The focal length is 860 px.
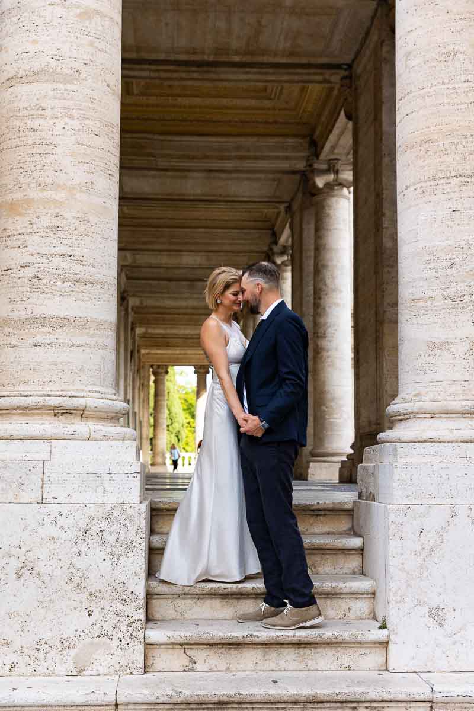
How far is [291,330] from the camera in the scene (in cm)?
643

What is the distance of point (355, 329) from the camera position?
50.7 feet

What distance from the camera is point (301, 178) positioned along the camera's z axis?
853 inches

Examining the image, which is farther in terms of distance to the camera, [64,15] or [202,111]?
[202,111]

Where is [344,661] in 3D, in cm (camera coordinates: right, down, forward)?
(78, 222, 623)

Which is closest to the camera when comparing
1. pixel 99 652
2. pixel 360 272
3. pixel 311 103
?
pixel 99 652

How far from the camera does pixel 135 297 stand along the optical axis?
35.6m

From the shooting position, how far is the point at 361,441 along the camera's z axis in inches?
565

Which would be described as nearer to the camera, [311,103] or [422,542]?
[422,542]

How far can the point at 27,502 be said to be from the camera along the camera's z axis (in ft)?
20.2

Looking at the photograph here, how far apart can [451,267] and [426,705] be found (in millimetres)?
3233

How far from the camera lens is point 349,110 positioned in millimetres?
16141

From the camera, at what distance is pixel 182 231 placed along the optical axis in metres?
27.1

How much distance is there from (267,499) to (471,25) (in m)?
4.20

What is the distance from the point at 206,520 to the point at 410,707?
2.05 m

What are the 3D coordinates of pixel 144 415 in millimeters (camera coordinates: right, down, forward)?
(-5283, 3414, 49250)

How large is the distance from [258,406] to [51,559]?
1874mm

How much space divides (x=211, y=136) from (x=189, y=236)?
777 cm

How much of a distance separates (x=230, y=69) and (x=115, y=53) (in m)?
9.49

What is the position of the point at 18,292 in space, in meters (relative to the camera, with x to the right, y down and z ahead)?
(-1.68, -0.48, 6.57)

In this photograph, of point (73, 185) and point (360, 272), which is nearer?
point (73, 185)

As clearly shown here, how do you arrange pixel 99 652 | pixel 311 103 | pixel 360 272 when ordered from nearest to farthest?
pixel 99 652 < pixel 360 272 < pixel 311 103

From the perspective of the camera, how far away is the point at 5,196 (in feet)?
22.0
